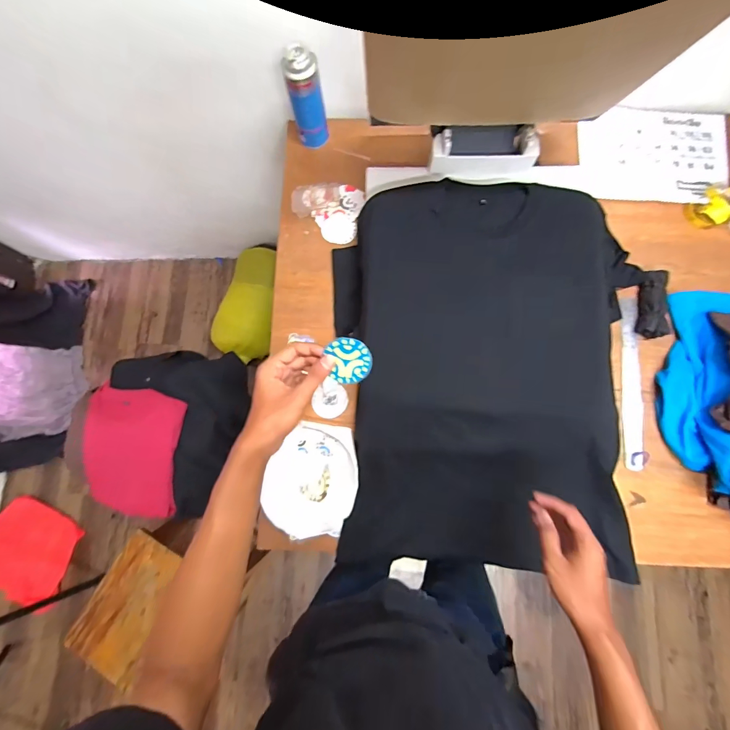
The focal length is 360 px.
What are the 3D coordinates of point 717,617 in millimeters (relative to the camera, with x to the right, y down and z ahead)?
(1282, 918, 1316)

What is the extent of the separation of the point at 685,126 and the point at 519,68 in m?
0.430

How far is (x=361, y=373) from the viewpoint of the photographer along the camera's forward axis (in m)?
0.440

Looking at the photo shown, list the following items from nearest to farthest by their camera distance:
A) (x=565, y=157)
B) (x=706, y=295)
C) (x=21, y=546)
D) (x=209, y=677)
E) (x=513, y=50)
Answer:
1. (x=209, y=677)
2. (x=513, y=50)
3. (x=706, y=295)
4. (x=565, y=157)
5. (x=21, y=546)

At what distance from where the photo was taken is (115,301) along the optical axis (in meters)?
1.628

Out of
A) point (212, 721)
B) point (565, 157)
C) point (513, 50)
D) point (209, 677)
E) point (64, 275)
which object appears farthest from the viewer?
point (64, 275)

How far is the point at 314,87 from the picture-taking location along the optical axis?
68.4cm

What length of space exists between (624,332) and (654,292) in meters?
0.085

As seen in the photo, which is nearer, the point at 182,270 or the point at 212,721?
the point at 212,721

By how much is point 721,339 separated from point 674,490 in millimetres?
278

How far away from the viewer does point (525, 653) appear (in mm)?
1327

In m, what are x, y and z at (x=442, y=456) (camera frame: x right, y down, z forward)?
(0.142, 0.167, 0.663)

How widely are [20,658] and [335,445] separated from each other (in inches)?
69.56

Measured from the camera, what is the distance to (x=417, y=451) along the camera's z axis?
0.660 m

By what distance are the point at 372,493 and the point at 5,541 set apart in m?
1.627

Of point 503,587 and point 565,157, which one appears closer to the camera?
point 565,157

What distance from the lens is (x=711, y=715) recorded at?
1274 millimetres

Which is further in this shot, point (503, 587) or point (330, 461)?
point (503, 587)

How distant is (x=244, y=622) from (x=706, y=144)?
6.362 feet

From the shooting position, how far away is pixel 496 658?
470 millimetres

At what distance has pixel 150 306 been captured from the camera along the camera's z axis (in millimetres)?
1620

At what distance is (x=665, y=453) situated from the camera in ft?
2.126

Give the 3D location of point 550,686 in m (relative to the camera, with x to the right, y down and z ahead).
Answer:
(0.652, 1.130, 1.271)
